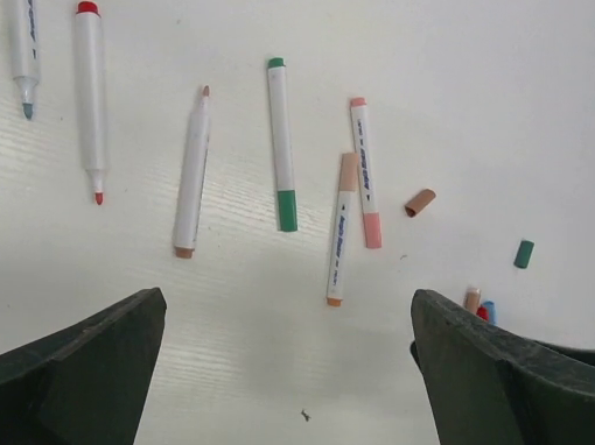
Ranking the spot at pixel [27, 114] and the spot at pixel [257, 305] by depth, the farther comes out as the spot at pixel [257, 305].
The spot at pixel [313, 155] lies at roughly 35 centimetres from the camera.
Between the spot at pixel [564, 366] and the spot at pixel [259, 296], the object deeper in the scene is the spot at pixel [259, 296].
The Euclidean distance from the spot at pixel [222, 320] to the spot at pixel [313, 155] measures 14 centimetres.
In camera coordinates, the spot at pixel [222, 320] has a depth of 32 centimetres.
